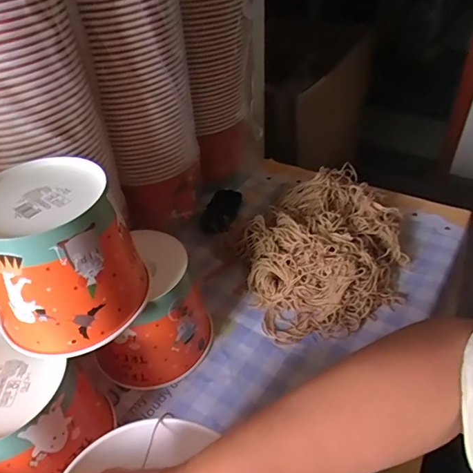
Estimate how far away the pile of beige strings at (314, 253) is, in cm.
64.1
